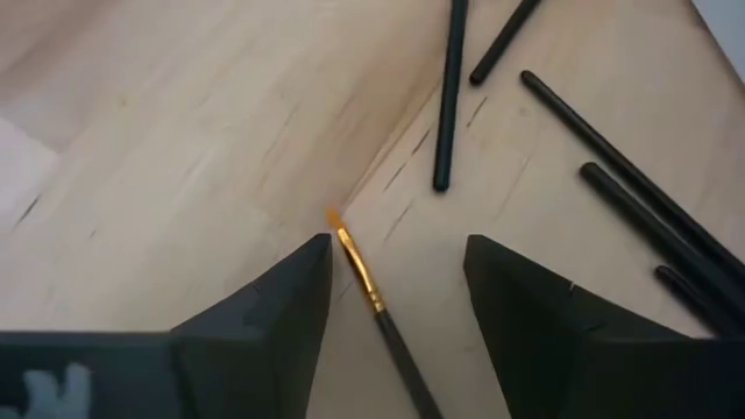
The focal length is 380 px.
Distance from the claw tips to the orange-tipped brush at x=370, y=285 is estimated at 1.1 cm.
